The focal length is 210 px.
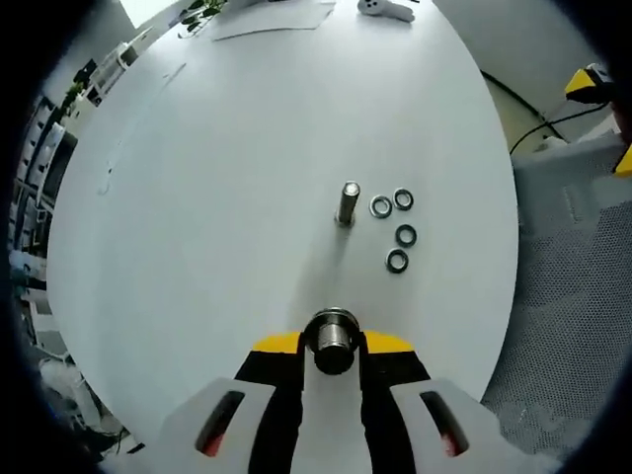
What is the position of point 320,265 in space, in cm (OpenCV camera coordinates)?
(-0.5, 2.0, 16.7)

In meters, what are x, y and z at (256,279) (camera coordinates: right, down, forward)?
(-0.058, 0.033, 0.165)

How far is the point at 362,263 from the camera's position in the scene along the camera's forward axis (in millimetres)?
167

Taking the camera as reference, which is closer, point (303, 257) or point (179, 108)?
point (303, 257)

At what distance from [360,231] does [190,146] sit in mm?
217

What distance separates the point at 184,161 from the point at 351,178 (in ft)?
0.62

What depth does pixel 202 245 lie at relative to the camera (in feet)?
0.56

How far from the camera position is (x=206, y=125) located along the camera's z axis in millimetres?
195

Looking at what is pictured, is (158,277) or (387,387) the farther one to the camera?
(158,277)

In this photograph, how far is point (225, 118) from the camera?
19.6 centimetres

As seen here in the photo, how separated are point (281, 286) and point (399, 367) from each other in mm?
116

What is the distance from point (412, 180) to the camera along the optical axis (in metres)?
0.18

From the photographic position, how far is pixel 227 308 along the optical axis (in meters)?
0.16

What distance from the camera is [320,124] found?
0.19 meters

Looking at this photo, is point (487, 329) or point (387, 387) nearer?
point (387, 387)

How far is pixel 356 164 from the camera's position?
18.2 cm

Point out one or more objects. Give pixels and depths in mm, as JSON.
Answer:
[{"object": "white table", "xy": [197, 197], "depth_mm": 178}, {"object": "threaded stud", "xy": [348, 203], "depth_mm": 125}]

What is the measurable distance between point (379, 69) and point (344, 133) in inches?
5.67
